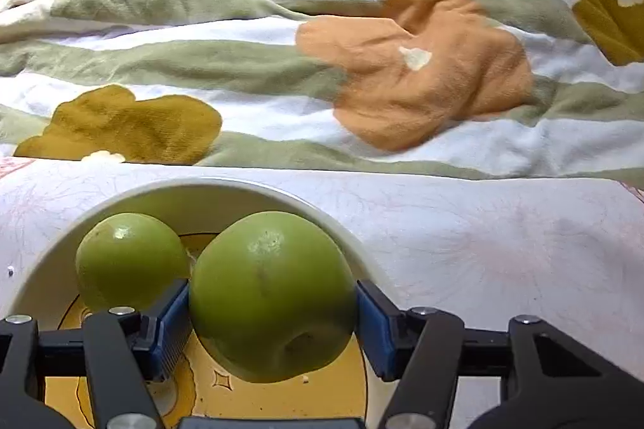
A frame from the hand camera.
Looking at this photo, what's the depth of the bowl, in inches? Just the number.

9.2

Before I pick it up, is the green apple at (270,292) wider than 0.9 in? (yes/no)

Yes

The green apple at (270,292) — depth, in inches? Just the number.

4.5

